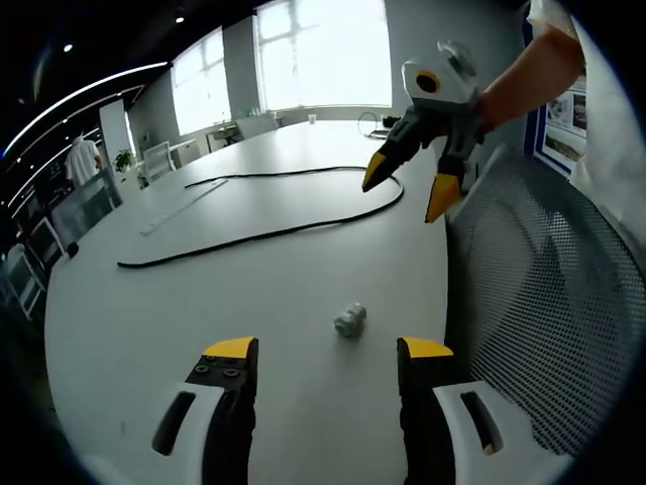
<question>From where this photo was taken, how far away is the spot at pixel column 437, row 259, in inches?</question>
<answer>10.1 in.</answer>
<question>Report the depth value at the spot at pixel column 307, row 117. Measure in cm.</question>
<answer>232.8 cm.</answer>
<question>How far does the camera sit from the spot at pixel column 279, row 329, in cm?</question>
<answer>19.6 cm.</answer>
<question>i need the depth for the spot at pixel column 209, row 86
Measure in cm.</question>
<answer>247.9 cm.</answer>
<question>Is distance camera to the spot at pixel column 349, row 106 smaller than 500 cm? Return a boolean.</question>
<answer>True</answer>
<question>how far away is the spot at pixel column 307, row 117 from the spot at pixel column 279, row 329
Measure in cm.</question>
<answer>271.6 cm.</answer>
